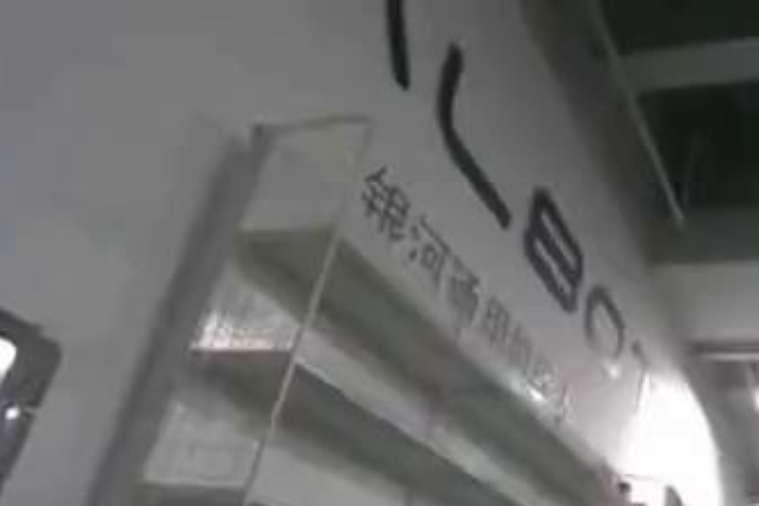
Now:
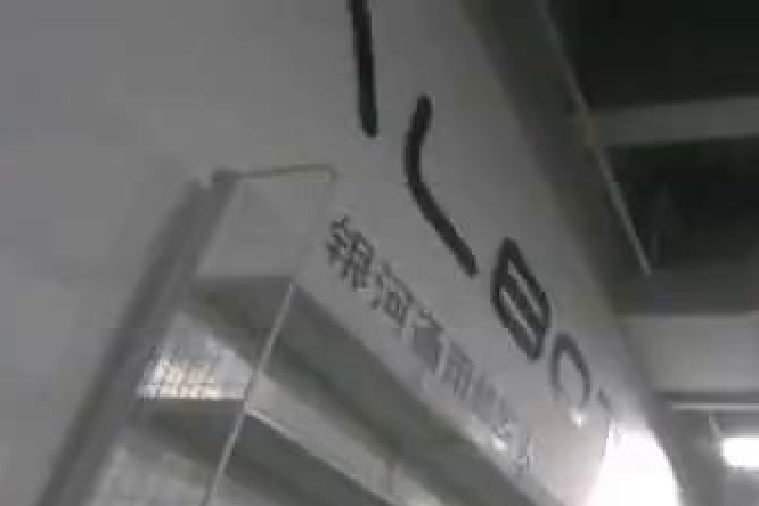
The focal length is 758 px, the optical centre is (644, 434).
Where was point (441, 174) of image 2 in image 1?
[472, 123]
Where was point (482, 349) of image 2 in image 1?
[517, 300]
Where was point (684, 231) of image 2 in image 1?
[718, 177]
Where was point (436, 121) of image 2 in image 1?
[468, 69]
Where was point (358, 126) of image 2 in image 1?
[391, 76]
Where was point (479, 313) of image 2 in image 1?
[514, 263]
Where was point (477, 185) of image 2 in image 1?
[509, 134]
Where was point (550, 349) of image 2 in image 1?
[584, 299]
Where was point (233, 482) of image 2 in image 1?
[286, 430]
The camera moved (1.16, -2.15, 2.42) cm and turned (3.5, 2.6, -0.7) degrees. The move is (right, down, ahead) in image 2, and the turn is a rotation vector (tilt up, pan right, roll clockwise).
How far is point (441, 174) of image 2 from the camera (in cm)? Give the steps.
In image 1: (472, 123)
Lens distortion: small
Corrected for the turn = (472, 123) rotated by (-3.5, -2.6, 0.7) degrees = (443, 170)
Parallax in y = 170 − 174 = -4 px, too small to triangulate
Estimated depth ≈ 317.6 cm
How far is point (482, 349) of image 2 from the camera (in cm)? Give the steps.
In image 1: (517, 300)
Lens distortion: small
Corrected for the turn = (517, 300) rotated by (-3.5, -2.6, 0.7) degrees = (484, 345)
Parallax in y = 345 − 349 = -4 px, too small to triangulate
Estimated depth ≈ 362.5 cm
